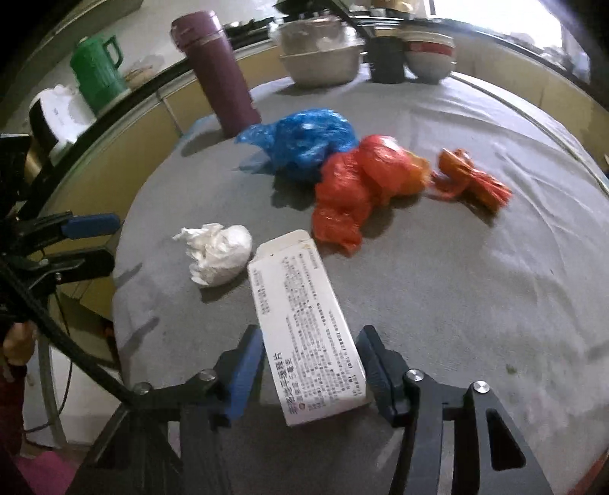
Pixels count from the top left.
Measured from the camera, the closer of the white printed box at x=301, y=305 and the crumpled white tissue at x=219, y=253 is the white printed box.
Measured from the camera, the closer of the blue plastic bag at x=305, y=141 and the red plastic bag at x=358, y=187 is the red plastic bag.
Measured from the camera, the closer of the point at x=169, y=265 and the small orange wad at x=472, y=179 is the small orange wad at x=472, y=179.
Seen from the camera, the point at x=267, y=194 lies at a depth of 21 cm.
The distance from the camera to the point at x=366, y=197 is 14 cm.
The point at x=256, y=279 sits 14 cm from the camera.
